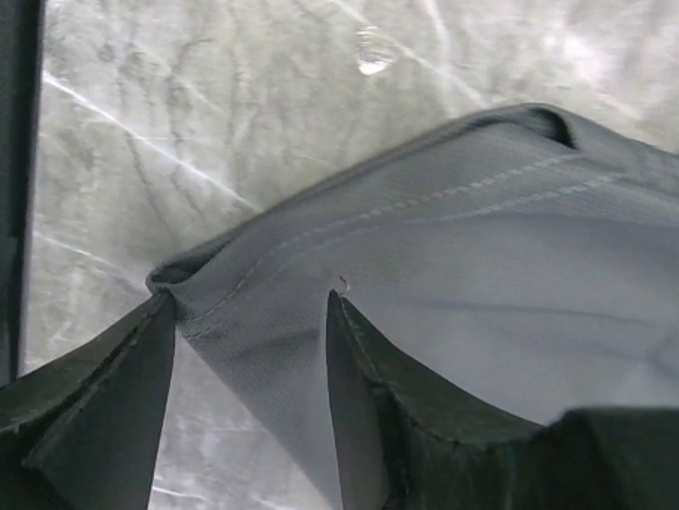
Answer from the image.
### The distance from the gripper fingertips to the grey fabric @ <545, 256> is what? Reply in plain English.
From the fingertips, the distance to the grey fabric @ <545, 256> comes to 7.8 centimeters.

